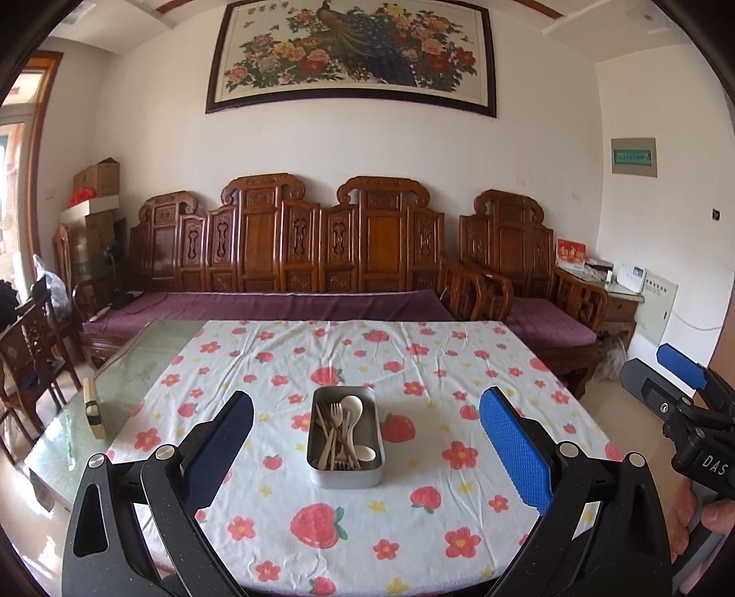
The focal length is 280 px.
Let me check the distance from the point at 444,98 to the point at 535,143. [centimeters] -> Approximately 68 cm.
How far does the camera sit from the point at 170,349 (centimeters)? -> Approximately 72 cm.
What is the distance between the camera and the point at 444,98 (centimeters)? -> Approximately 127 cm.
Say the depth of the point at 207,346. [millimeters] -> Approximately 755 mm.
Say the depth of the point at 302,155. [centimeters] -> Approximately 141 cm.
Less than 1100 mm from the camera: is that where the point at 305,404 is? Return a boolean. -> True
